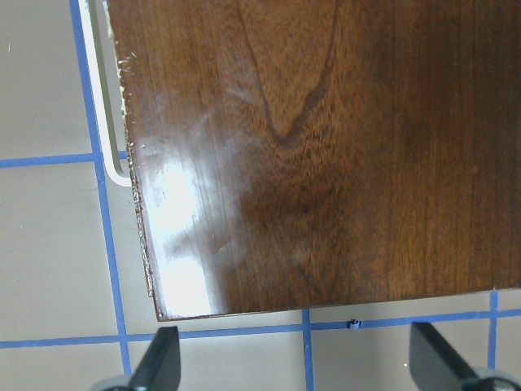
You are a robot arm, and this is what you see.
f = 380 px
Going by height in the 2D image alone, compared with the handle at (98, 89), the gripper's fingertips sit lower.
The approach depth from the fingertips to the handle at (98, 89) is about 5.7 inches.
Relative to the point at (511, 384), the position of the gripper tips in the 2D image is higher.
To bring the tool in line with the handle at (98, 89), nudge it left.
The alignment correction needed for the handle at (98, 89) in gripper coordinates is 5.5 inches left and 4.9 inches up.
